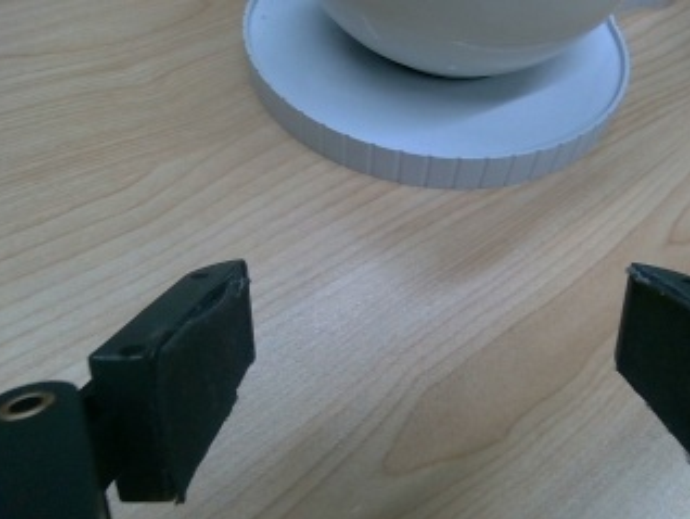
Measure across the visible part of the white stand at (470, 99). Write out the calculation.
Real size ≈ 14.3 cm
Opposite edges: (254, 87), (614, 108)
Size in pixels = sqrt((614 - 254)^2 + (108 - 87)^2) = 361 px
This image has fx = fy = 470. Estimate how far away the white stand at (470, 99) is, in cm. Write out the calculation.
Depth = focal length * real size / size in pixels = 470 * 14.3 / 361 = 18.6 cm
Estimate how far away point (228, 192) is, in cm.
16.7
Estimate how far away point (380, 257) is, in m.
0.16
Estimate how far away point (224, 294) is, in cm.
8.3
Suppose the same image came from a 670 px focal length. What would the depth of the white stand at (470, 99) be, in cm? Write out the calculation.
Depth = focal length * real size / size in pixels = 670 * 14.3 / 361 = 26.5 cm
